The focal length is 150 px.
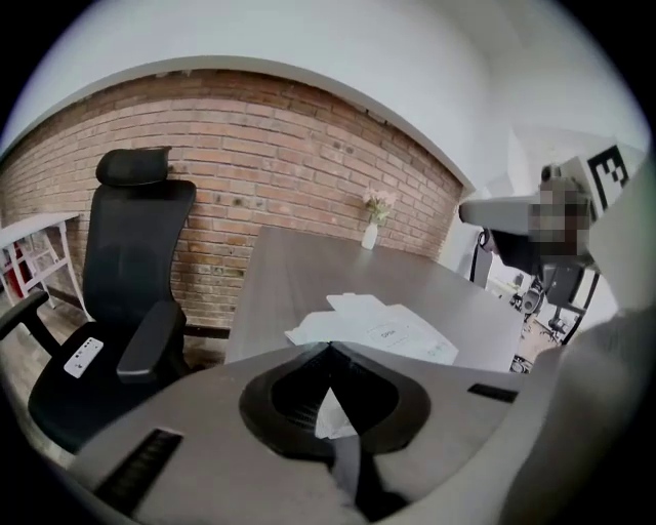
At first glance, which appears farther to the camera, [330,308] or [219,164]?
[219,164]

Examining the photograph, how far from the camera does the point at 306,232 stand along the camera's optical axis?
780 mm

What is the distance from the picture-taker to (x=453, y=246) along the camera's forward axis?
1.098 m

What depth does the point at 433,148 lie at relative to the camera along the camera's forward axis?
26.99 inches

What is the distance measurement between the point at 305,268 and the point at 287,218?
44.0 centimetres

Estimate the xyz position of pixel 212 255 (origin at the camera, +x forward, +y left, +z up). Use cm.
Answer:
(66.4, 58.0, 3.4)

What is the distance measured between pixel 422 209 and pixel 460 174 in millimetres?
409

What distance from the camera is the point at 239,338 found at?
0.148 meters

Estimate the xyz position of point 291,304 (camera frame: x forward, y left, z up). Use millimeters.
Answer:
(234, 59, -65)

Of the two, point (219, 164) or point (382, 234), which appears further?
point (382, 234)

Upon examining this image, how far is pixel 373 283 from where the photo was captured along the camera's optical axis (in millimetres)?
390

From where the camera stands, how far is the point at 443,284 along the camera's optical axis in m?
0.549

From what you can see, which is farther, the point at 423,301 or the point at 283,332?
the point at 423,301

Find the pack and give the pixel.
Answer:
(385, 331)

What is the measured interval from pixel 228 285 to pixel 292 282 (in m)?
0.668

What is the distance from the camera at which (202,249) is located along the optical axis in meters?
0.635

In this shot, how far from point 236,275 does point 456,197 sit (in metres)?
1.713

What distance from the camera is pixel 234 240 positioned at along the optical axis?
2.214ft
